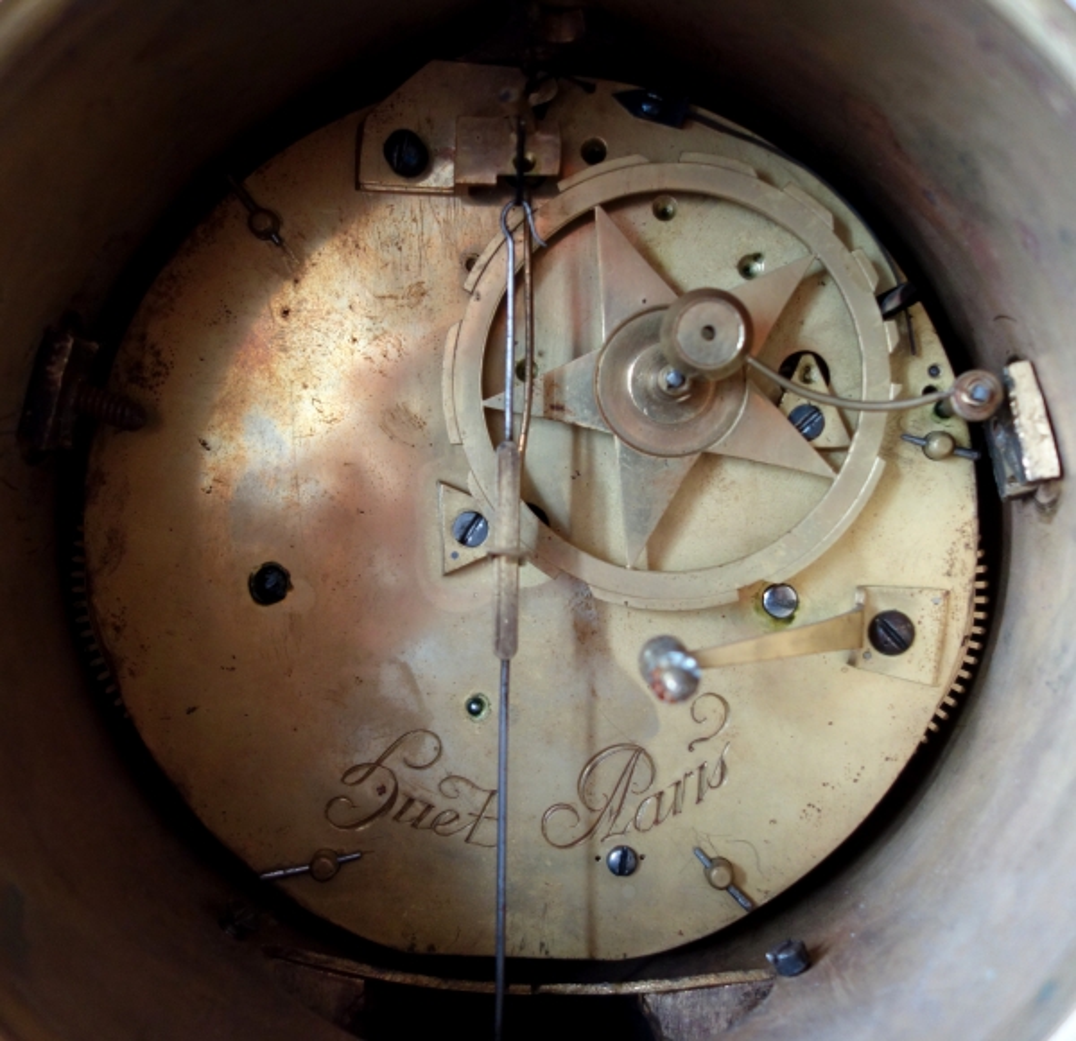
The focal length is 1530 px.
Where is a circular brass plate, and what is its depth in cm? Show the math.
Position in the image: (416, 620)
Edges: (115, 368), (876, 799)
Size in the image = sqrt((876 - 115)^2 + (799 - 368)^2) = 875 px
Actual size: about 8.3 cm
Distance = focal length * actual size / size in the image = 1530 * 8.3 / 875 = 14.5 cm
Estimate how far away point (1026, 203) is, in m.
0.128
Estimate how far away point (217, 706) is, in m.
0.145
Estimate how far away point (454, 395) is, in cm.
14.2
